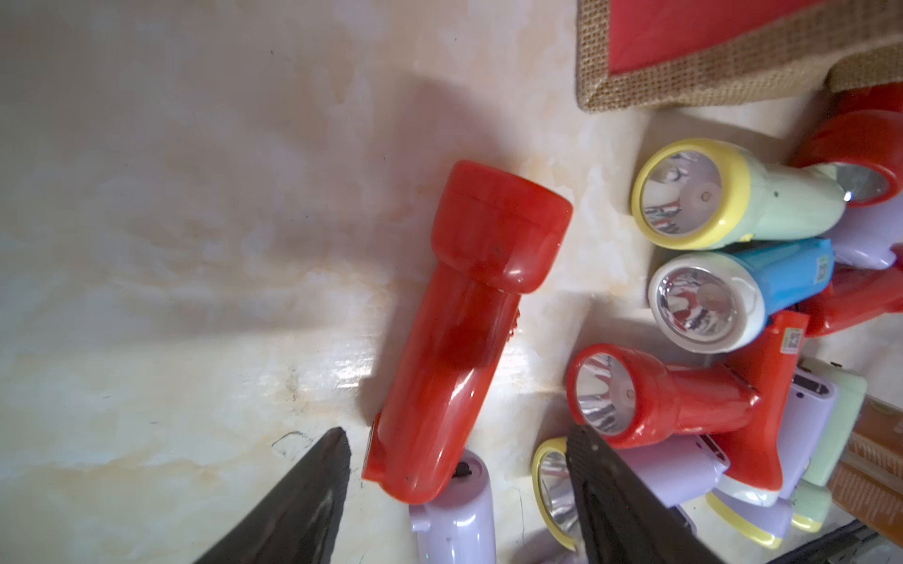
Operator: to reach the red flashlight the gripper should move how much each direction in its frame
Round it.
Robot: 0 centimetres right; 3 centimetres up; 3 centimetres forward
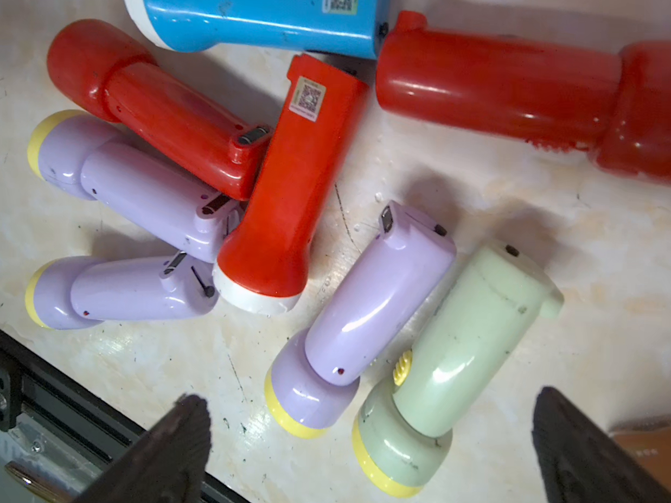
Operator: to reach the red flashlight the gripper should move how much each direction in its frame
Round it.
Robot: 7 centimetres right; 6 centimetres up; 7 centimetres forward
